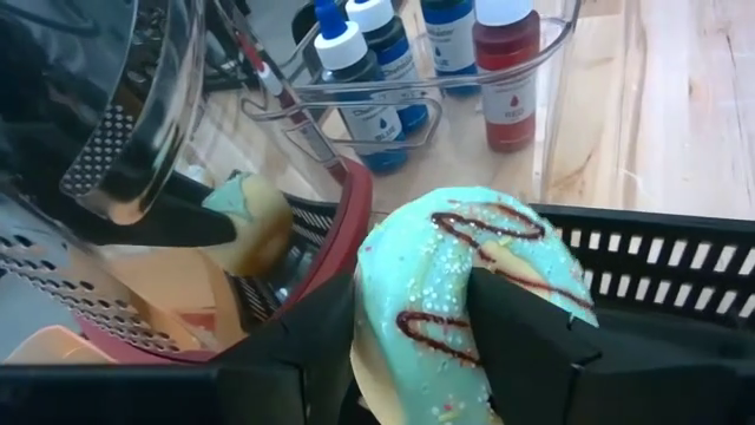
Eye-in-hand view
<question>If the image were rotated by two quarter turns, would the black basket located at x=667, y=263 sit on the left or right?</question>
<answer>Left.</answer>
<question>Someone sharing the camera's viewpoint is told to glance toward the small red bottle located at x=507, y=25. With 12 o'clock straight ahead, should they glance nearer 3 o'clock or 9 o'clock?</question>
<answer>3 o'clock.</answer>
<question>To retreat from the small red bottle located at x=507, y=25, should a gripper at the image's centre head right or left in the picture?</question>
<answer>Left.</answer>
